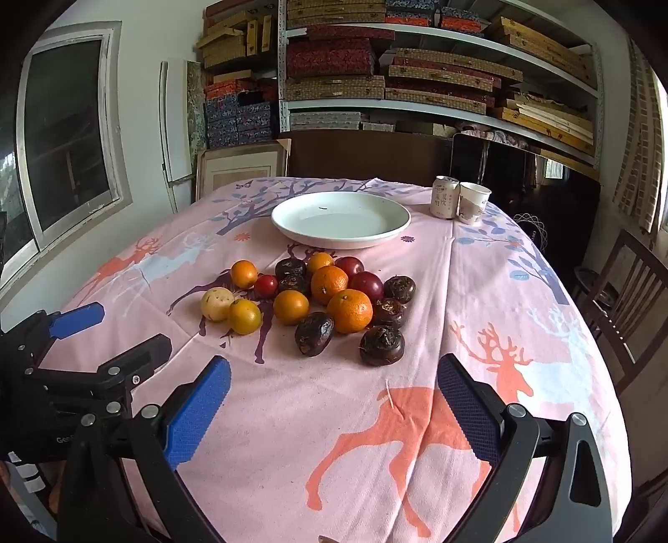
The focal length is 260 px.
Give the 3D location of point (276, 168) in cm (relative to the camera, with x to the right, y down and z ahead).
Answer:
(-32.7, -64.0, 129.0)

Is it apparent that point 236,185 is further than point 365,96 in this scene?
No

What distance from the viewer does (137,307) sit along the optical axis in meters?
0.290

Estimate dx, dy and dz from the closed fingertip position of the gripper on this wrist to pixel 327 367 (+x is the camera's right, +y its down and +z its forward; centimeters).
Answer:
(-0.9, 4.0, 10.0)

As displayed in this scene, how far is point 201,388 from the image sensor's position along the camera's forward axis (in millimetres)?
81

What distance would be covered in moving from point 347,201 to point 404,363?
0.422 meters

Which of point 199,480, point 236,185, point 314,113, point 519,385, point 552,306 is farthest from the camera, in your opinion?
point 314,113

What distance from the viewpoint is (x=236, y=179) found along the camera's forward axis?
135.8 centimetres

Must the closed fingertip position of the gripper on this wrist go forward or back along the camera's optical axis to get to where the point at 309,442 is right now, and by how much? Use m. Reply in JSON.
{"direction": "forward", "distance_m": 0.037}

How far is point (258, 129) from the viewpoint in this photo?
1.321m

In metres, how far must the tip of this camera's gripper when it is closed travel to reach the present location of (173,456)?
0.093

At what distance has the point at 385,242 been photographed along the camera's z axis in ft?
1.416

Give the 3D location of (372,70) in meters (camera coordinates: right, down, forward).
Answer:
(0.177, -1.035, 0.912)

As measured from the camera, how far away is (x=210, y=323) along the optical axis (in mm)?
276

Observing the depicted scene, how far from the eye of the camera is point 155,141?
1.046 metres

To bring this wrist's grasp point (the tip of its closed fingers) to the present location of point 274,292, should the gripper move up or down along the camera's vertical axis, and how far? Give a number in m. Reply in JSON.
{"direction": "up", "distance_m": 0.028}

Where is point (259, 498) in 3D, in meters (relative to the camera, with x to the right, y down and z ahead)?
(-0.053, 0.148, 0.126)

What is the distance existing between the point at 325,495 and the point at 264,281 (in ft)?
0.787

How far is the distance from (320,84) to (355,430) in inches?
56.67

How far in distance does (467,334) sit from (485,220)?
0.389 metres

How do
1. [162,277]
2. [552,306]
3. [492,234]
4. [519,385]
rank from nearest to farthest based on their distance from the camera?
[519,385]
[552,306]
[162,277]
[492,234]

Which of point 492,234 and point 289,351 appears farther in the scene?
point 492,234

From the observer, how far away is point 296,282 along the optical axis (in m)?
0.308

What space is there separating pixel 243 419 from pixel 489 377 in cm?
22.8

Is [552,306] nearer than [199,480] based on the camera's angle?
No

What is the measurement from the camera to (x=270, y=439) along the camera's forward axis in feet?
0.549

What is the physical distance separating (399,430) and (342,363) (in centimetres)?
8.5
